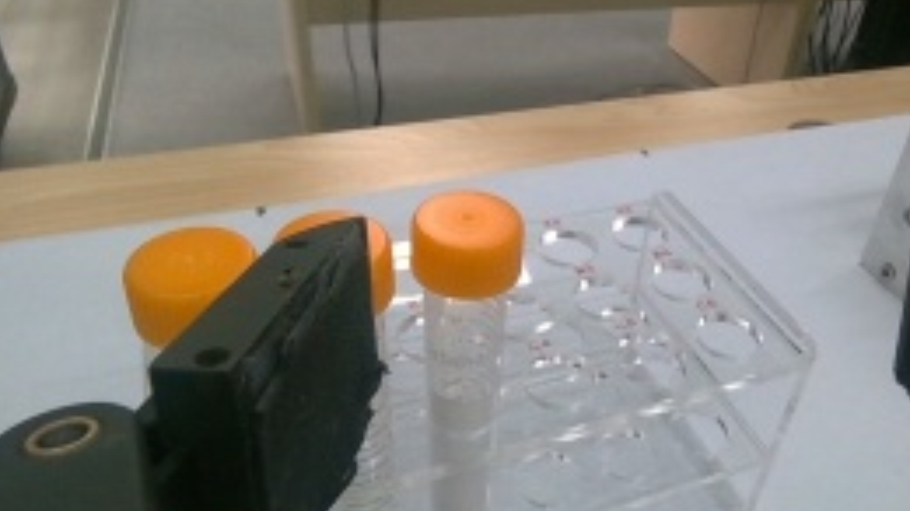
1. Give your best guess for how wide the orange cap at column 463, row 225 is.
For the orange cap at column 463, row 225, the width is 1.9 cm.
